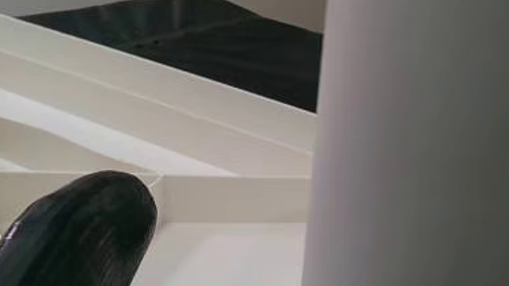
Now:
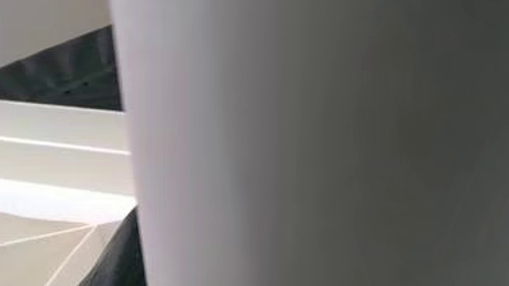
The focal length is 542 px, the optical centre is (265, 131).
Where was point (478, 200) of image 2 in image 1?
out of view
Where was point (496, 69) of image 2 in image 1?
out of view
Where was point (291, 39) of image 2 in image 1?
out of view
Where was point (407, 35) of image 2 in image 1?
out of view
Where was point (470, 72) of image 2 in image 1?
out of view
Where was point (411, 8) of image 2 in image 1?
out of view
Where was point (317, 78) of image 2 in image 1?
out of view
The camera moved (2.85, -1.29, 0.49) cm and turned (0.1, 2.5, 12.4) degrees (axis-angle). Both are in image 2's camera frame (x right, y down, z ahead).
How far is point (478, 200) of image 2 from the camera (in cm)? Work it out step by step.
In image 1: out of view, so can't triangulate
Depth ≈ 4.8 cm
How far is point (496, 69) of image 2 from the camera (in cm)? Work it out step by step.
In image 1: out of view, so can't triangulate
Depth ≈ 4.3 cm
